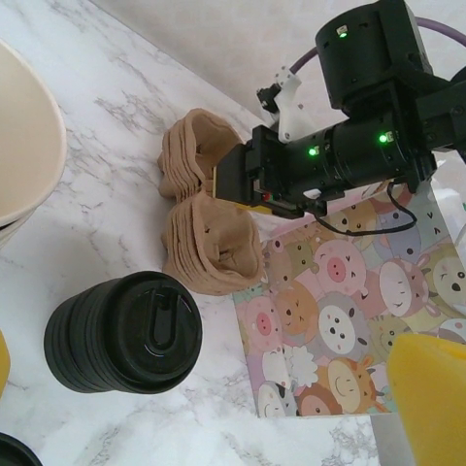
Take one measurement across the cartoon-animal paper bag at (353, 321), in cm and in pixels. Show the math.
Physical size ~ 19.6 cm
Edge pixels: (311, 225), (392, 410)
Apparent size = sqrt((392 - 311)**2 + (410 - 225)**2) = 202 px
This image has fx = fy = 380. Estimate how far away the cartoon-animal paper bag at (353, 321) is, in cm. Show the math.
Distance from the camera = focal length * physical size / apparent size = 380 * 19.6 / 202 = 36.9 cm
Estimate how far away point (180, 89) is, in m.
0.597
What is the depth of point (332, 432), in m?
0.564
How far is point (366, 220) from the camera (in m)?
0.370
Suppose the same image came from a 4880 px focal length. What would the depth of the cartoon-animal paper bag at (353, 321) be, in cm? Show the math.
Distance from the camera = focal length * physical size / apparent size = 4880 * 19.6 / 202 = 473.5 cm
